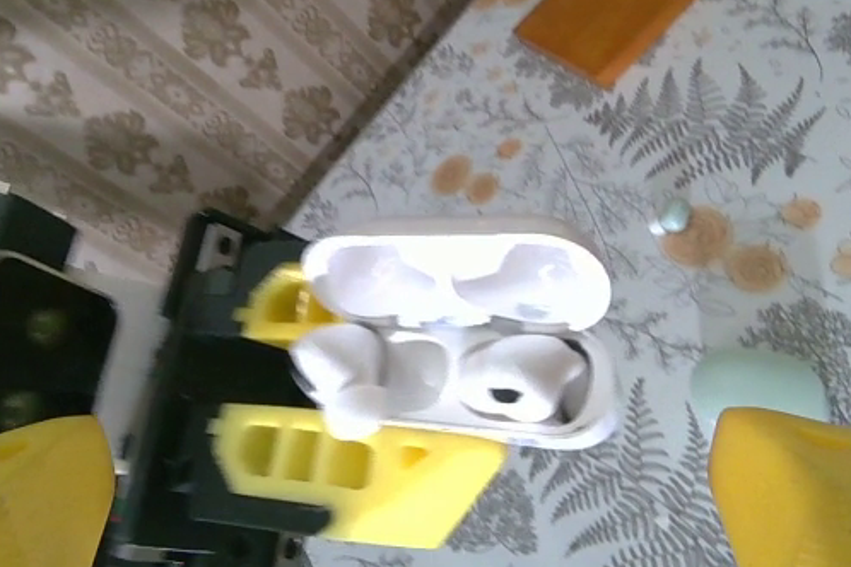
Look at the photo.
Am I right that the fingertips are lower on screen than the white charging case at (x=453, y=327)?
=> Yes.
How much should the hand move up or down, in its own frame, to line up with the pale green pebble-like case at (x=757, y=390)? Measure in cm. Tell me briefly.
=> The gripper should go 14.3cm down.
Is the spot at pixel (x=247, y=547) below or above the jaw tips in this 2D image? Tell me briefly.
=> In the 2D image, the spot at pixel (x=247, y=547) is below the jaw tips.
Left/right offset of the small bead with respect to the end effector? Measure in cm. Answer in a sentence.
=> The left/right gap between the gripper fingers and the small bead measures 16.4cm right.
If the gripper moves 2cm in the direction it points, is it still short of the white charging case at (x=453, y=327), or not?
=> yes
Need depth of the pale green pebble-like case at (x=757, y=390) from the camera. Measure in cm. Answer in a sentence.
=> The z-distance from the camera to the pale green pebble-like case at (x=757, y=390) is 30.9cm.
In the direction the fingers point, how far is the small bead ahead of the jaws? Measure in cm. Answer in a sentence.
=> Only counting the approach direction, the small bead is forward of the fingertip plane by 28.7cm.
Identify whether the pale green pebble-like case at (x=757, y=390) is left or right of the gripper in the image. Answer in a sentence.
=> In the photo, the pale green pebble-like case at (x=757, y=390) is found to the right of the gripper.
